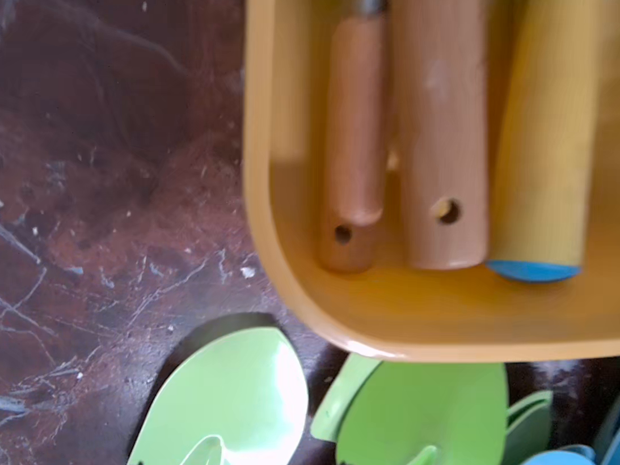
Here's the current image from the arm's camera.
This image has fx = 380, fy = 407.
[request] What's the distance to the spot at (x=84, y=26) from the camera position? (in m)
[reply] Roughly 0.130 m from the viewpoint.
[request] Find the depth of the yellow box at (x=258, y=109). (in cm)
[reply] Maybe 8.9 cm.
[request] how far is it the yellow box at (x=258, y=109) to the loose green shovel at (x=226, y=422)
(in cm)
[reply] Around 13.5 cm, point to point.
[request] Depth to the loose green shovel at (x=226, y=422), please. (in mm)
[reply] I'd estimate 165 mm.
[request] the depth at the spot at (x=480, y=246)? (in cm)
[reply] 11.9 cm.
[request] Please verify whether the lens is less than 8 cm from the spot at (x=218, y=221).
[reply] no
